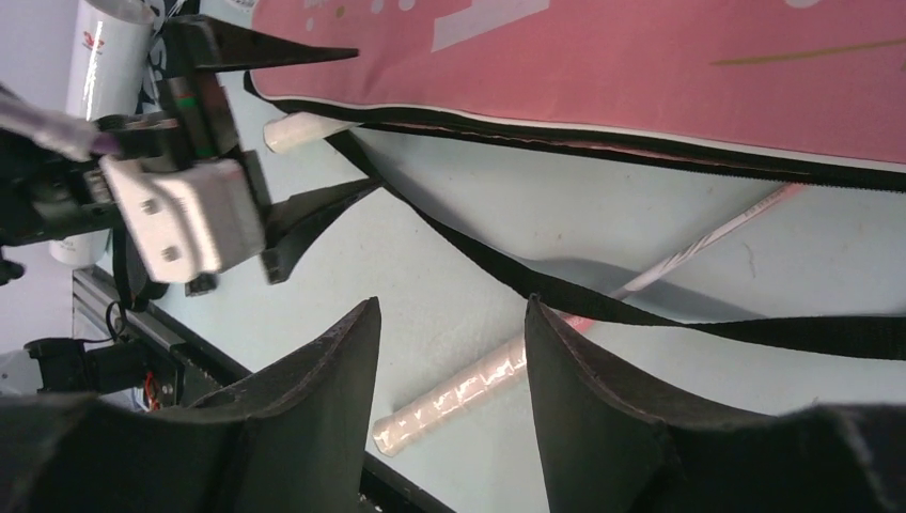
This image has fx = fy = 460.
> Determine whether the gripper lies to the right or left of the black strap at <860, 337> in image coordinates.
left
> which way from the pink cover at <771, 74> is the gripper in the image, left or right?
left
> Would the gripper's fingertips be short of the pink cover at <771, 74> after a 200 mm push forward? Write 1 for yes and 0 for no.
0
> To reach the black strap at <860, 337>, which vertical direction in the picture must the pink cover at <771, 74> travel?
down
